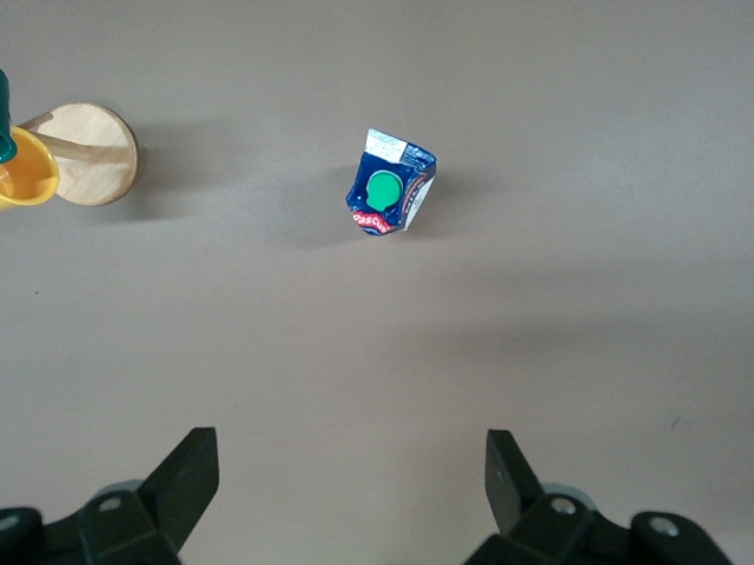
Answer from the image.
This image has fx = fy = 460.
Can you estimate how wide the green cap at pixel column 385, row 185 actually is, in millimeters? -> I'd say 33 mm.
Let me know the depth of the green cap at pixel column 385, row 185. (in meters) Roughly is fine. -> The camera is 0.43 m from the green cap at pixel column 385, row 185.
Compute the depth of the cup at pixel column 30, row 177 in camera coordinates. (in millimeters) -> 460 mm or so.
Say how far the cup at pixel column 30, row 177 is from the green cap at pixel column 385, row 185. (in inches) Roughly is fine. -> Looks like 14 in.
